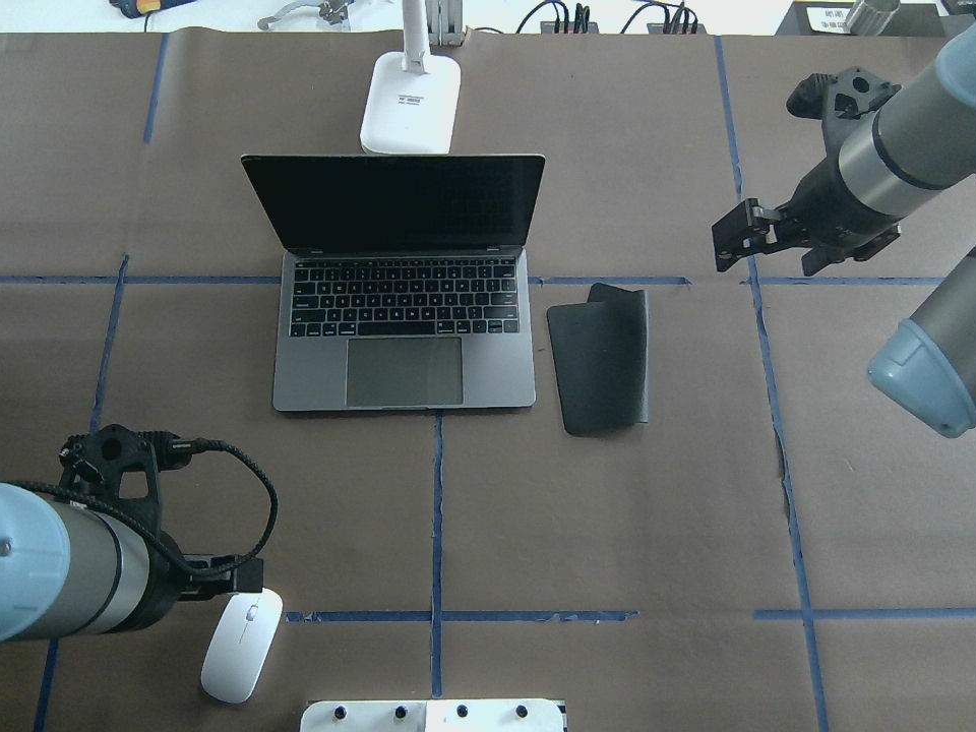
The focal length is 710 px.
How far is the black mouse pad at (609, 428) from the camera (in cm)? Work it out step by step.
Physical size ≈ 9.1 cm
Edges: (570, 435), (648, 422)
Size in pixels = √((648 − 570)² + (435 − 422)²) = 79 px
Distance = focal length × physical size / size in pixels = 710 × 9.1 / 79 = 81.8 cm
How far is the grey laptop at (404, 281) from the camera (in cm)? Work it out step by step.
Physical size ≈ 31.0 cm
Edges: (280, 281), (528, 281)
Size in pixels = 528 − 280 = 248 px
Distance = focal length × physical size / size in pixels = 710 × 31.0 / 248 = 88.8 cm
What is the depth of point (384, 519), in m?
0.791
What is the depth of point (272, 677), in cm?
73.4
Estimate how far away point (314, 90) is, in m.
1.002
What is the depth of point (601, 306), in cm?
88.8
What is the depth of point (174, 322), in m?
0.871
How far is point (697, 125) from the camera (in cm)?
98.6
